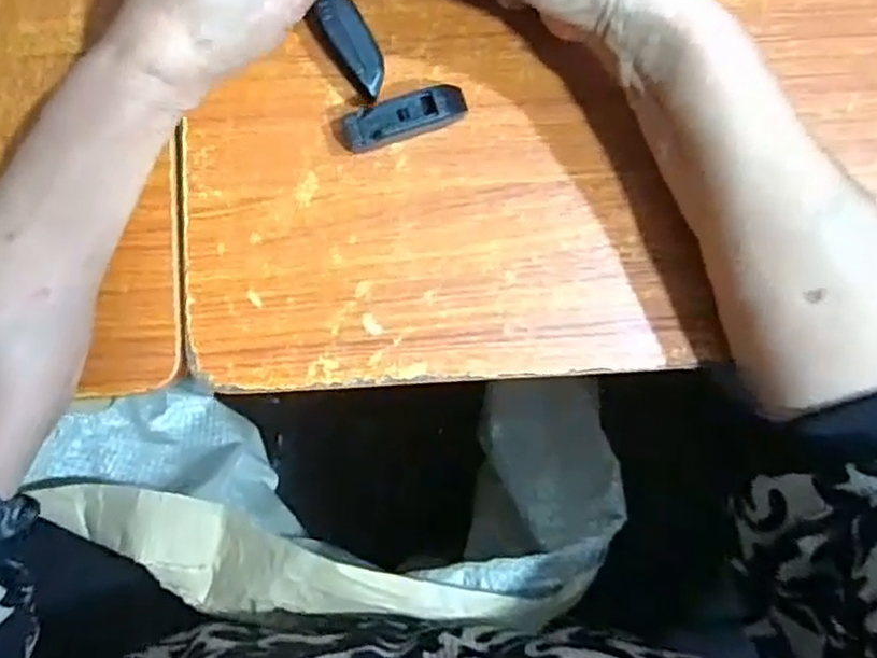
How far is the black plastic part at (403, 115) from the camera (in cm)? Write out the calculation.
Endpoints: (339, 139), (465, 99)
True size ≈ 5.9 cm
Apparent size = √((465 − 339)² + (139 − 99)²) = 132 px
Focal length ≈ 730 px
Depth = focal length × true size ÷ apparent size = 730 × 5.9 ÷ 132 = 32.6 cm
